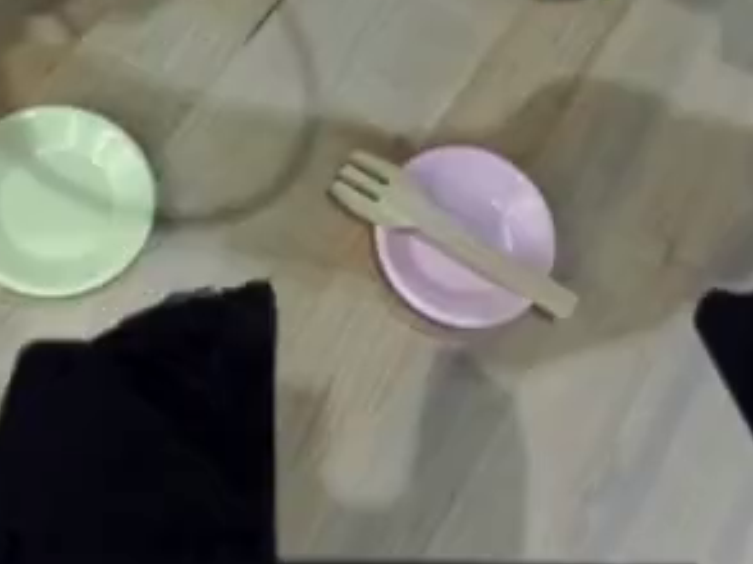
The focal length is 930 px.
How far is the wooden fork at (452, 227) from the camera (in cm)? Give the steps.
Real span: about 10.0 cm
Opposite edges: (339, 170), (553, 279)
Apparent span = sqrt((553 - 339)^2 + (279 - 170)^2) = 240 px
Depth = focal length * real span / apparent span = 930 * 10.0 / 240 = 38.8 cm
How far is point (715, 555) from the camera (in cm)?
38.8
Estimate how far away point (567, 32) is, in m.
0.442
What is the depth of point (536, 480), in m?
0.385
